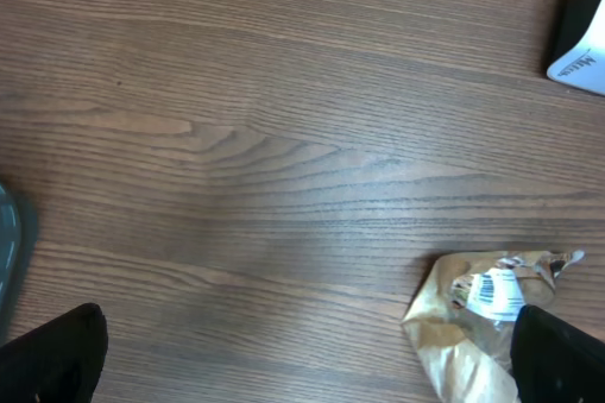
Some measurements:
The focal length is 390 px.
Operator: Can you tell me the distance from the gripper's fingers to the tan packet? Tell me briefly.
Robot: About 10.0 inches straight-line.
